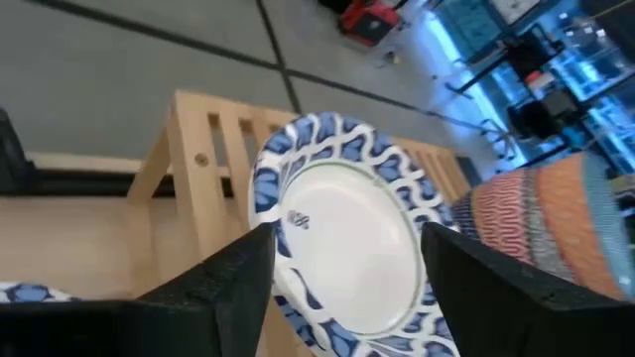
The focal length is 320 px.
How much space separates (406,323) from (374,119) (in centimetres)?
253.8

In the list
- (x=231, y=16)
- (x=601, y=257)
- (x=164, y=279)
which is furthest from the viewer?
(x=231, y=16)

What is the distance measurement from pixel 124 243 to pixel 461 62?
5.106 metres

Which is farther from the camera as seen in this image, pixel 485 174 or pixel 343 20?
pixel 485 174

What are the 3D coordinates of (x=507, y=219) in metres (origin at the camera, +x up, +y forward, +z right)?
(-0.031, 0.259, 0.152)

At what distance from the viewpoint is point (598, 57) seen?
362.7 centimetres

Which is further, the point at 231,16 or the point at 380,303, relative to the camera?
the point at 231,16

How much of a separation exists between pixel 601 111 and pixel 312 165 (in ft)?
15.632

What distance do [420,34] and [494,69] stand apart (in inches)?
44.30

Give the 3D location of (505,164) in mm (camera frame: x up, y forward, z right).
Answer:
(244, 4423, 2564)

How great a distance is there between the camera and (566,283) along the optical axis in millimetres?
66

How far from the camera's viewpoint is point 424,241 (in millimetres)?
105

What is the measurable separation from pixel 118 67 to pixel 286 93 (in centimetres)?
95.2

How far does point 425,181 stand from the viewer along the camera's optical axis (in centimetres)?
27.4

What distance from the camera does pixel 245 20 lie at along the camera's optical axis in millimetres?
2205

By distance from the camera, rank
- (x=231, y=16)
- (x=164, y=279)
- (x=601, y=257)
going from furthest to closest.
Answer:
1. (x=231, y=16)
2. (x=164, y=279)
3. (x=601, y=257)

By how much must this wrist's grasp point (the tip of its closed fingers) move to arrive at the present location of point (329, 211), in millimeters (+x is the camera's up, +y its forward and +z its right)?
(-3, 131, -3)

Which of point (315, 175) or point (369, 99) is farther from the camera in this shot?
point (369, 99)

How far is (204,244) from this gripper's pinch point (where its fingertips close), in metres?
0.103

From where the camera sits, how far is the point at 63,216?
289 millimetres

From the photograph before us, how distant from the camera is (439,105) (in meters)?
3.923

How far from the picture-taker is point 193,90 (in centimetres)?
159.5

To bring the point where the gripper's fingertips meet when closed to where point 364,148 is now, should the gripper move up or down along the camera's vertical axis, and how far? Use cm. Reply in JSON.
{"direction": "up", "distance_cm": 4.6}

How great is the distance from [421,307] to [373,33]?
11.359ft

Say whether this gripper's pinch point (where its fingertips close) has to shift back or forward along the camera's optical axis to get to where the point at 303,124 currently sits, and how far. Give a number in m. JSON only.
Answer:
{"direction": "forward", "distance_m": 0.109}

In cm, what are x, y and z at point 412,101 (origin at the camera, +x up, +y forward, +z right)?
(84.8, 339.4, 97.1)

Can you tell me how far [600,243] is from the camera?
8.66 inches
